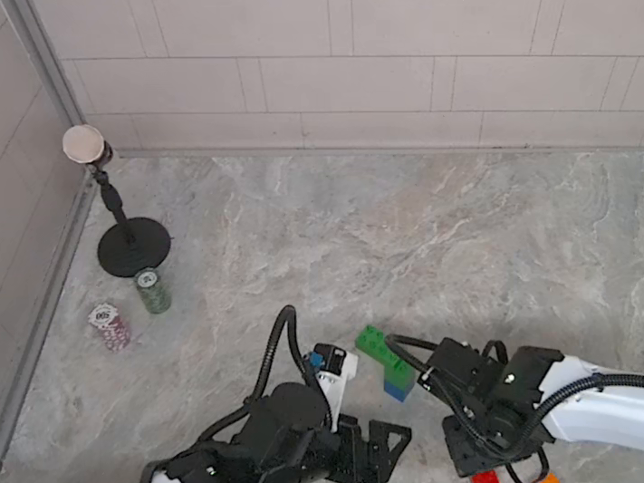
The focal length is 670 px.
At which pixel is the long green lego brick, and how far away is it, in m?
(370, 337), 0.871 m
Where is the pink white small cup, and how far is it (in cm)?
(114, 332), 92.4 cm
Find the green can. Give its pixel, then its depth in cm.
(157, 294), 96.4 cm
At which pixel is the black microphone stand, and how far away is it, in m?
(138, 247), 1.060 m
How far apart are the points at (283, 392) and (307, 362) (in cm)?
8.1
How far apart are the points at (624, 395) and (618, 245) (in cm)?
58.1
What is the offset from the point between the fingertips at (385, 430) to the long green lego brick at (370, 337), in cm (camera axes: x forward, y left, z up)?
6.6, 2.0, 10.0
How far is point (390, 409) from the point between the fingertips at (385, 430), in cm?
9.6
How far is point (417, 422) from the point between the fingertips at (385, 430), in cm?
10.3
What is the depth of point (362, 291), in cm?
102.3
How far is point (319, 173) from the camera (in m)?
1.182
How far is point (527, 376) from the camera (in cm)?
62.7
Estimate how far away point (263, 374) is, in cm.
62.1
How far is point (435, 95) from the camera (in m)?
1.163
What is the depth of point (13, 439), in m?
0.872
